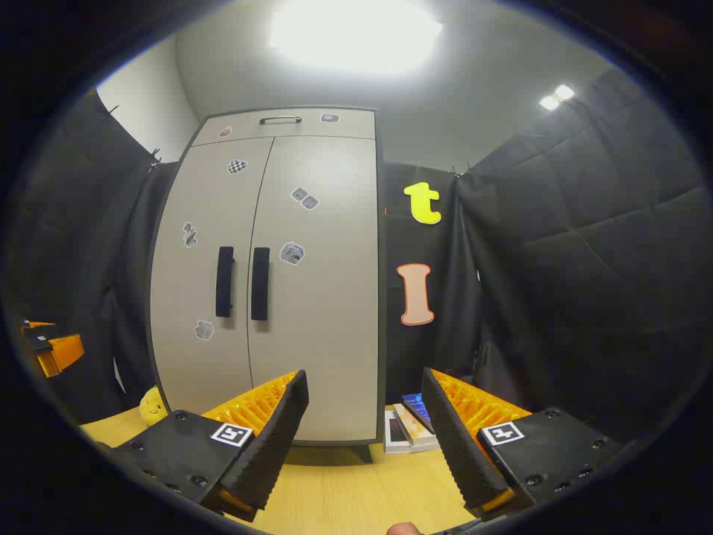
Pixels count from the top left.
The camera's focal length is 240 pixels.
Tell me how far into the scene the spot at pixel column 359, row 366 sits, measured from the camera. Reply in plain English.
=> Looking through the camera, the spot at pixel column 359, row 366 is about 16.5 inches away.
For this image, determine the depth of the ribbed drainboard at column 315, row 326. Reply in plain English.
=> I'd need a view that shows the ribbed drainboard, and this one doesn't.
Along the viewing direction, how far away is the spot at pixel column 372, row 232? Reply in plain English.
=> Along the camera's viewing axis, the spot at pixel column 372, row 232 is 18.2 inches out.
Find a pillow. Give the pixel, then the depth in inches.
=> I'd need a view that shows the pillow, and this one doesn't.
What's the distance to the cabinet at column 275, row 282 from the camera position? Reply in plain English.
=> The estimated depth of the cabinet at column 275, row 282 from the camera is 16.8 inches.
